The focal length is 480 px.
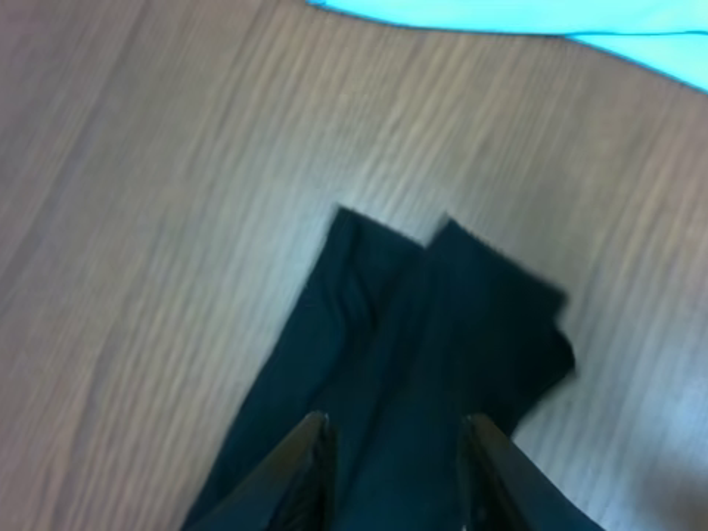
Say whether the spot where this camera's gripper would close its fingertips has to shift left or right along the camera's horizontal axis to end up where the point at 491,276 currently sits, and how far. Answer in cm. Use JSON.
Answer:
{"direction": "right", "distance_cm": 8.4}

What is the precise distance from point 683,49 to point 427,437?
311mm

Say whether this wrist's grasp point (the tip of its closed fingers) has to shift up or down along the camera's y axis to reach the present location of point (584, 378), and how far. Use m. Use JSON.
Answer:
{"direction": "down", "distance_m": 0.039}

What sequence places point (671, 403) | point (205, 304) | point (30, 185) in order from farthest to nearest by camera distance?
point (30, 185) → point (205, 304) → point (671, 403)

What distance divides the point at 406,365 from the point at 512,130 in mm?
175

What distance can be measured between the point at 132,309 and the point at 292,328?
0.393 feet

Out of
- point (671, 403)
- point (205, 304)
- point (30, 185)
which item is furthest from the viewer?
point (30, 185)

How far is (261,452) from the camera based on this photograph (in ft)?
1.09

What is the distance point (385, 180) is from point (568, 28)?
160 millimetres

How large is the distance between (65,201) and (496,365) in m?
0.33

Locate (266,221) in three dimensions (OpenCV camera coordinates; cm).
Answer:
(-6.1, -3.1, 34.3)

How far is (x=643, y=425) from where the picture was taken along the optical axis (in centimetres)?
28.9

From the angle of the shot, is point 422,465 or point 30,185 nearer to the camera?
point 422,465

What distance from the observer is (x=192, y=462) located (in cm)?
34.1

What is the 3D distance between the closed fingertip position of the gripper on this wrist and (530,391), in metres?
0.24

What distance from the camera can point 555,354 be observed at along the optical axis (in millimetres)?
302

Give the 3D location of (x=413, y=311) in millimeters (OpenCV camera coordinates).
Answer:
(41, 31, 322)

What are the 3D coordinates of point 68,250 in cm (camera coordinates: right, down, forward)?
(-20.9, -1.2, 37.0)

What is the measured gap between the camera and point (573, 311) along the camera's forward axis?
0.990ft

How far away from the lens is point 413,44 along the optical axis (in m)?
0.33

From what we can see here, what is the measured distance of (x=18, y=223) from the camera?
1.242 ft

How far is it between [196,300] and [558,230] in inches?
9.99

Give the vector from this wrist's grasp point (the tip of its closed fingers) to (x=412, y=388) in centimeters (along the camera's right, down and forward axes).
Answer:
(3.2, 4.9, 22.9)

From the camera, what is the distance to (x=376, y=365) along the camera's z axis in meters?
0.33

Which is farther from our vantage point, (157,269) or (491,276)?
(157,269)

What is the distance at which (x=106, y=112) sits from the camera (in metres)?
0.37

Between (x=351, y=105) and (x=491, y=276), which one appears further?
(x=351, y=105)
